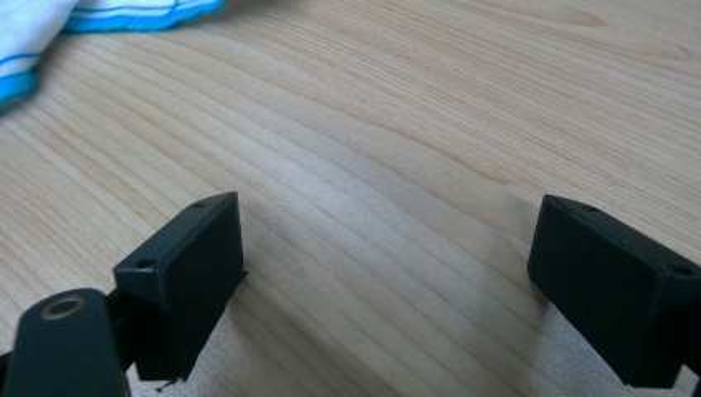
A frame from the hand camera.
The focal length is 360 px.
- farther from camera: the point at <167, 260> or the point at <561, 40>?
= point at <561, 40>
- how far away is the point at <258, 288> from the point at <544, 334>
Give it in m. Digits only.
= 0.076
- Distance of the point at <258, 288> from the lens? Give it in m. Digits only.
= 0.098
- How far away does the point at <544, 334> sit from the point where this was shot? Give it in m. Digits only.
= 0.092
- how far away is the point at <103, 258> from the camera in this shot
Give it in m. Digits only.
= 0.102
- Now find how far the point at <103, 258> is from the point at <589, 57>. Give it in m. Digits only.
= 0.183
